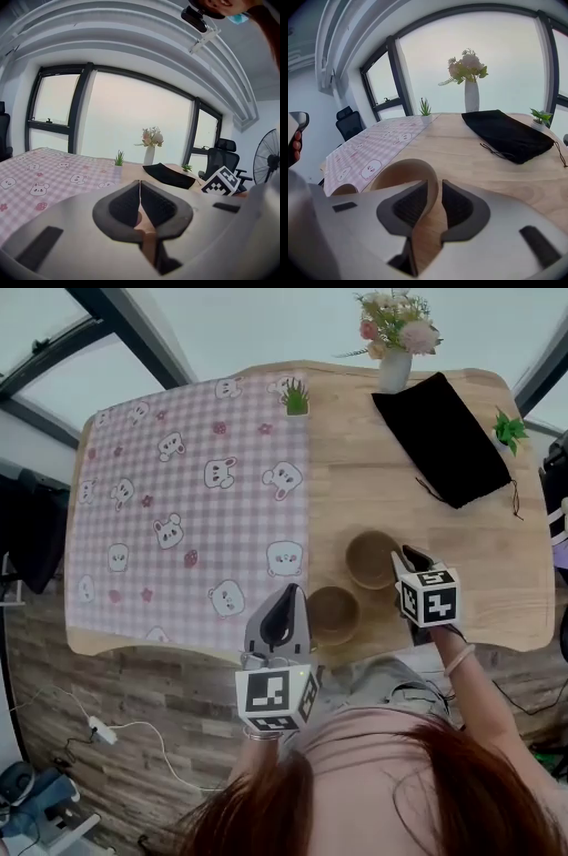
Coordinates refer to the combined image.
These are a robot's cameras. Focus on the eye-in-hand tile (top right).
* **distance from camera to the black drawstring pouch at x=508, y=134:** 19.8 centimetres
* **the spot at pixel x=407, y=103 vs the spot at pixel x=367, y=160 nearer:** The spot at pixel x=367, y=160
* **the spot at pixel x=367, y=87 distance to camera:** 124.2 centimetres
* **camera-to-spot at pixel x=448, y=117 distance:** 47.2 centimetres
